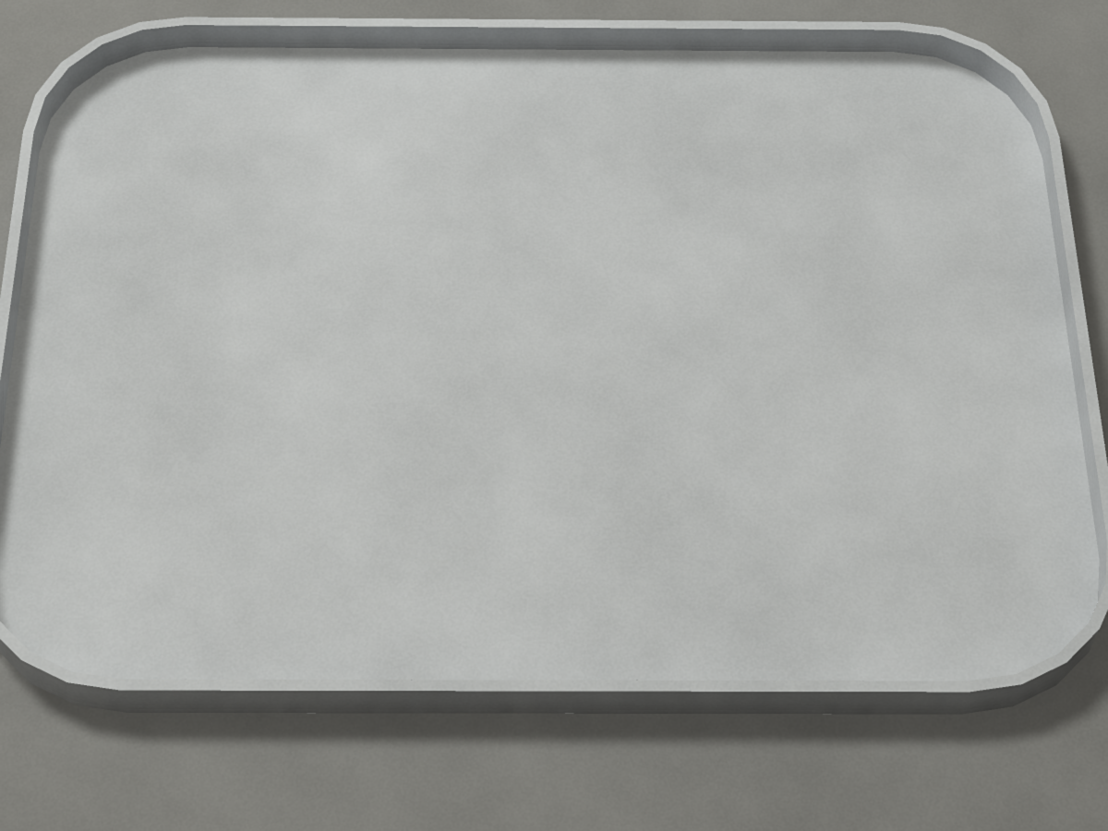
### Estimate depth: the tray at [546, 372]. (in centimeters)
Roughly 65.2 cm from the viewpoint.

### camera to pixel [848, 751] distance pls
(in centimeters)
Close to 59.9 cm.

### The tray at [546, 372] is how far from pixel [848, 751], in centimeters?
Close to 13.0 cm.

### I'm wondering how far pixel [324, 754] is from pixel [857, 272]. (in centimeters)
~19.9 cm

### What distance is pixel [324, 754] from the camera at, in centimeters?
Maybe 59.6 cm.

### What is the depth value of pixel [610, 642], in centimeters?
About 61.0 cm from the camera.

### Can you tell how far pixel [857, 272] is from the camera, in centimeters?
That's 67.1 cm.

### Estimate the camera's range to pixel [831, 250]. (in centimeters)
About 67.5 cm.

